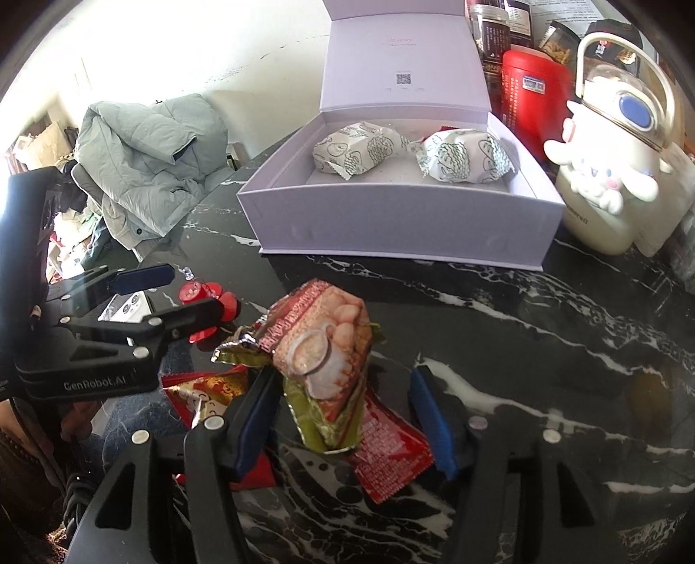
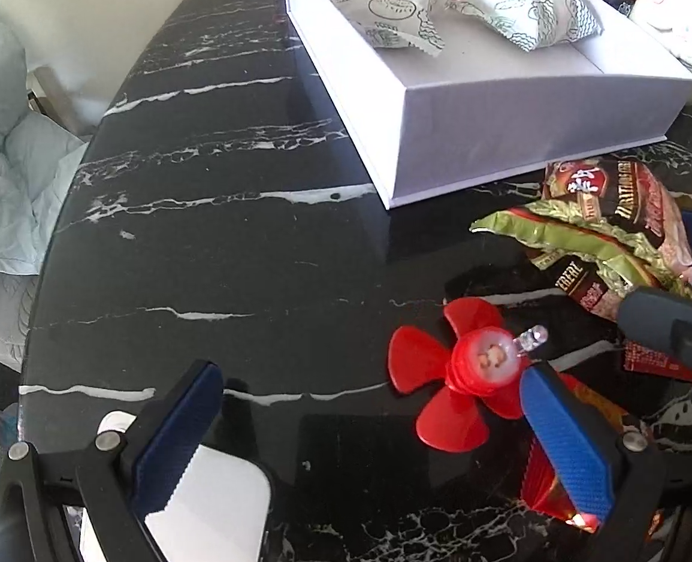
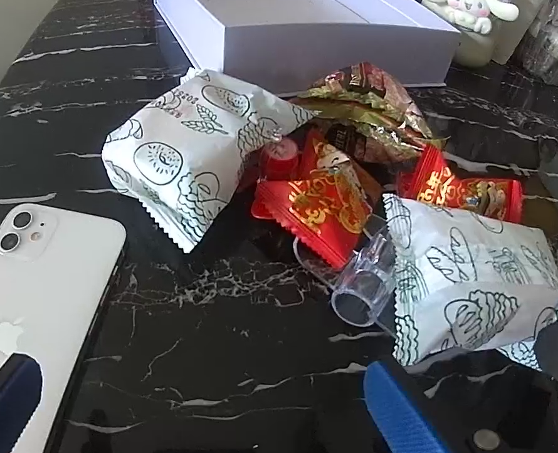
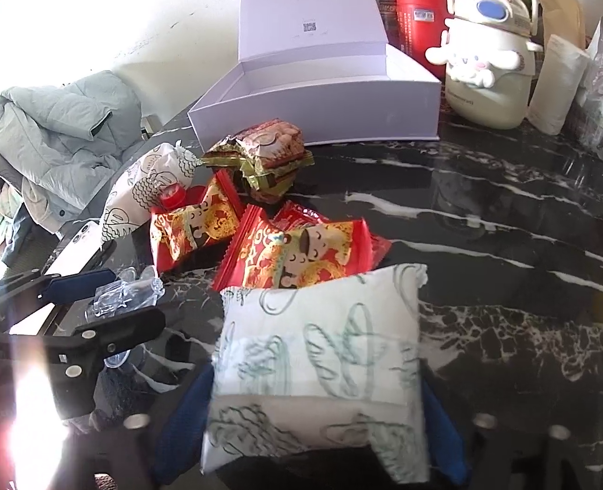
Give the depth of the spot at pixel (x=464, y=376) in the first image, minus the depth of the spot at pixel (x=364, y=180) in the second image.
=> -3.2 centimetres
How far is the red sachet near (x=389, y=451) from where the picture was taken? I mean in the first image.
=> around 10.8 centimetres
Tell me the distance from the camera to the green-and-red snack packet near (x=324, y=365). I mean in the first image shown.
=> around 9.3 centimetres
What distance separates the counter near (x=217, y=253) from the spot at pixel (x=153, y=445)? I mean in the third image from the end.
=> around 9.2 centimetres
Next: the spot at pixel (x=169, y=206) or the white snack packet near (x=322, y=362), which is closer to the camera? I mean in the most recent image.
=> the white snack packet near (x=322, y=362)
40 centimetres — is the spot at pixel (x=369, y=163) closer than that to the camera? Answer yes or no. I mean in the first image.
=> yes
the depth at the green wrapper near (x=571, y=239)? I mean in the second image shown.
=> around 10.9 centimetres
